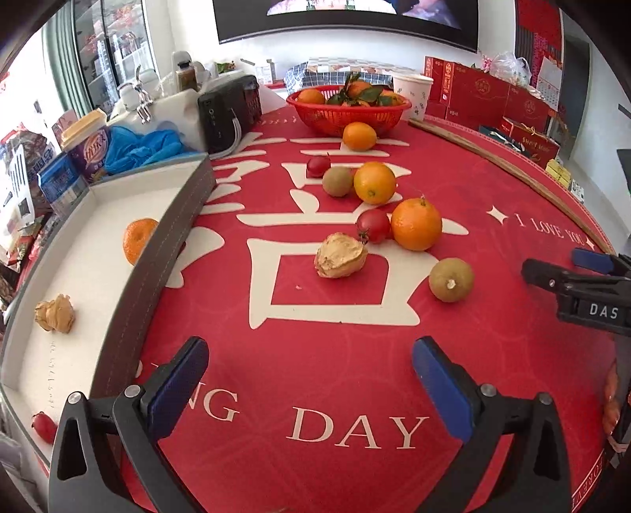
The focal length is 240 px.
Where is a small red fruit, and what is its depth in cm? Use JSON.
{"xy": [373, 223], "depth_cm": 14.7}
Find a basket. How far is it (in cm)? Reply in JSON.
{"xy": [329, 120], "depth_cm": 24.0}
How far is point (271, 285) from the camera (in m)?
0.144
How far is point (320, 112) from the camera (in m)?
0.235
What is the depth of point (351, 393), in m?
0.103
